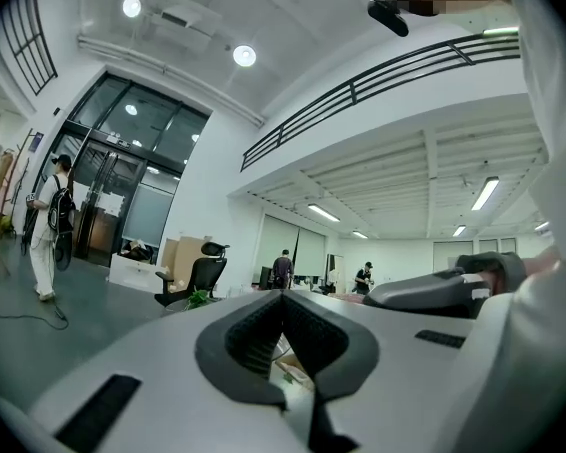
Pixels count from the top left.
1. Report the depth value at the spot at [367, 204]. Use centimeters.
That's 343 centimeters.
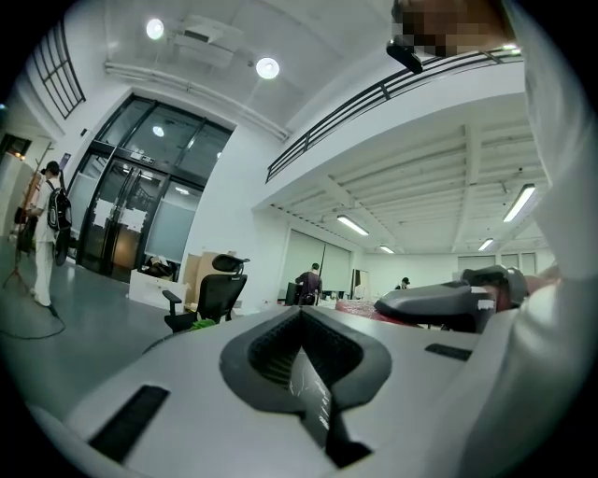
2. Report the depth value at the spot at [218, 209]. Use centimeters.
That's 295 centimeters.
